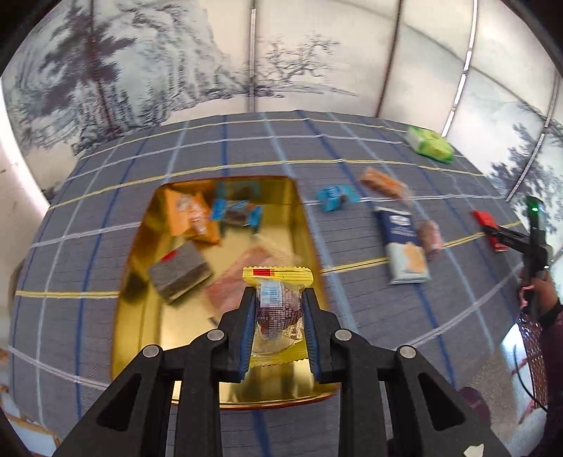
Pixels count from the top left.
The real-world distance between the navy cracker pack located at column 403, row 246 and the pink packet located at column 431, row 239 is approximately 5 cm.
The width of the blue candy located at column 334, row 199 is 3 cm.
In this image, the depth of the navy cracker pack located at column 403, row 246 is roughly 24 cm.
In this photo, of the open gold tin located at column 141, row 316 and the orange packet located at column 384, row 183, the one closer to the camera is the open gold tin.
